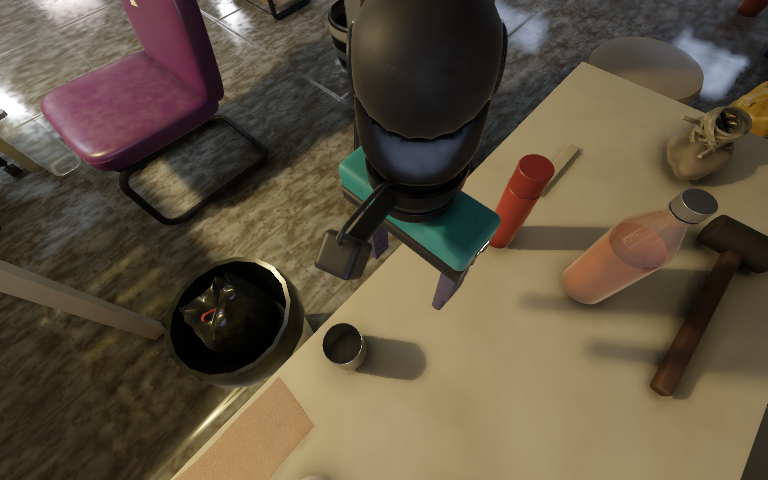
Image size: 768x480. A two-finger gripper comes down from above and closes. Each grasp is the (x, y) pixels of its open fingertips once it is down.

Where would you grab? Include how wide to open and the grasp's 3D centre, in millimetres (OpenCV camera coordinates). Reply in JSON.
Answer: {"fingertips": [[654, 199], [700, 236]], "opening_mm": 56, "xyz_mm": [322, -25, 361]}

